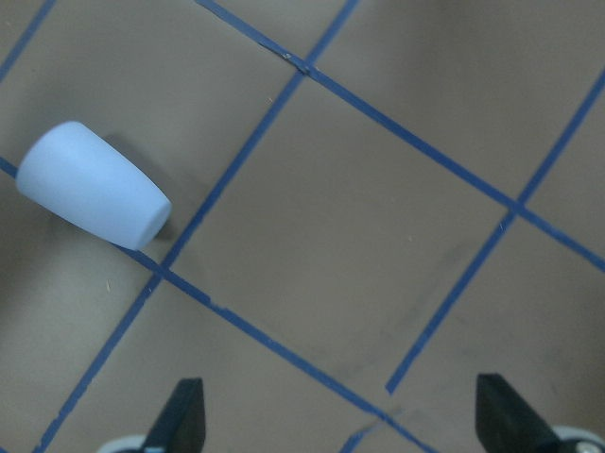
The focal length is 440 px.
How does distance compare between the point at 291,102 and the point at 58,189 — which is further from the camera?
the point at 291,102

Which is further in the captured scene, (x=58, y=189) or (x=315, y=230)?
(x=315, y=230)

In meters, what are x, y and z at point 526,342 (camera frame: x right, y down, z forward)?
(0.210, 0.108, 0.414)

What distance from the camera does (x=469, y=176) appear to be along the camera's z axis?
0.413 m

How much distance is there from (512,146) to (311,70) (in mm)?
203

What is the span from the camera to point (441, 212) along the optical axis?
0.414 metres

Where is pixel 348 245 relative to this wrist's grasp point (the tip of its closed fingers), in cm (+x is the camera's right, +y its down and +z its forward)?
(3.0, -4.1, 25.6)

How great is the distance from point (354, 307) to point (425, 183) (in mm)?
135

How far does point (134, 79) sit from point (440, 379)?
0.408m

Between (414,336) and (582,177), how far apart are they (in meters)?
0.218

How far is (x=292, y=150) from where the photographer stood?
1.367ft

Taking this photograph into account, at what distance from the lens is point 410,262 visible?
1.362ft

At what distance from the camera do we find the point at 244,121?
417 millimetres

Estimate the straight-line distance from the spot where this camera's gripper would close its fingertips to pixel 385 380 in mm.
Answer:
278

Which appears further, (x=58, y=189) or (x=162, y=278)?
(x=162, y=278)

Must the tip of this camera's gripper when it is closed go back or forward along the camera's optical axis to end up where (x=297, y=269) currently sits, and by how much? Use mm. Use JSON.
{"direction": "forward", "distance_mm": 257}

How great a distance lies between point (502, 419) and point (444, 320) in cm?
30.2

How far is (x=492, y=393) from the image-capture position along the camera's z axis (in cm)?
13.2

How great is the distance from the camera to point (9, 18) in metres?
0.422

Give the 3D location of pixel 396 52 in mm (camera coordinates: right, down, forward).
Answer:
(88, -166, 414)

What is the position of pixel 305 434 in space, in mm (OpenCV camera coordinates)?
(2, 197, 418)

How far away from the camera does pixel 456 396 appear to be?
0.415m

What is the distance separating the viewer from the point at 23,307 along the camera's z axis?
42.2 centimetres

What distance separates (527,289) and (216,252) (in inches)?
11.69

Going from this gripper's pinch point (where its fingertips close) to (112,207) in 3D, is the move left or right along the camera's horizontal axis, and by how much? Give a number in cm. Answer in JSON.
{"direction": "left", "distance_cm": 16.7}
